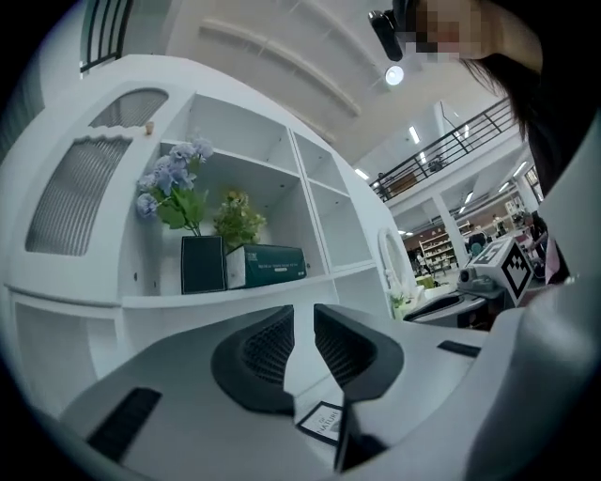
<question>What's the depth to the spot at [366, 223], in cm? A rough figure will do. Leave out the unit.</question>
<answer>124</answer>
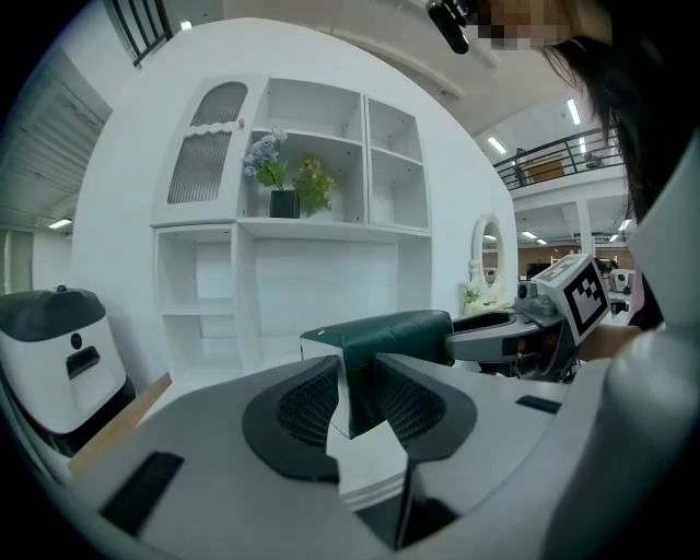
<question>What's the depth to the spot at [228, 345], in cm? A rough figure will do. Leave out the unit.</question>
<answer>59</answer>
